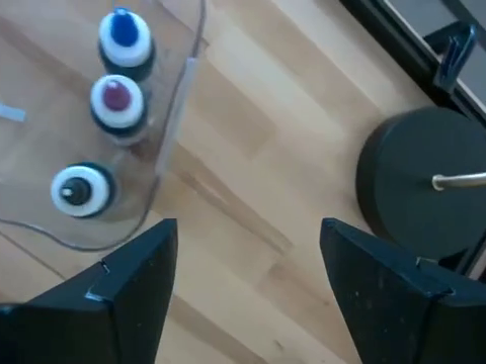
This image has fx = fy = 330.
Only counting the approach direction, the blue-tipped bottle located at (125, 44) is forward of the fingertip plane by 4.0 inches.
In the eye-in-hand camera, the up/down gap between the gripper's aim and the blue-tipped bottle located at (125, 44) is 2.5 inches up.
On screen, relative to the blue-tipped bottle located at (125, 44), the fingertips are lower.
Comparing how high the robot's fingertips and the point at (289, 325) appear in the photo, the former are higher.
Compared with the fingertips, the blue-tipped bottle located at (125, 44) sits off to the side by 2.7 inches left.
